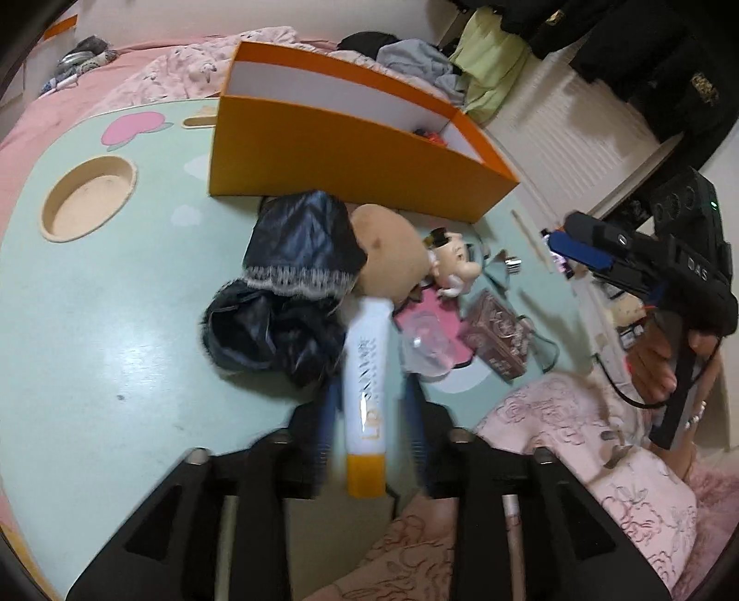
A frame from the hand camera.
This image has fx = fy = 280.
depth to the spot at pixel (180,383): 10.2 centimetres
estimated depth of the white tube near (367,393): 12.5 centimetres
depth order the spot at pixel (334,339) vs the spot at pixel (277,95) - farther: the spot at pixel (277,95)
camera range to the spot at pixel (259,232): 9.7 centimetres
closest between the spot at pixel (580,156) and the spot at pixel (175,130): the spot at pixel (175,130)
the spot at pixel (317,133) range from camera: 13.0 centimetres
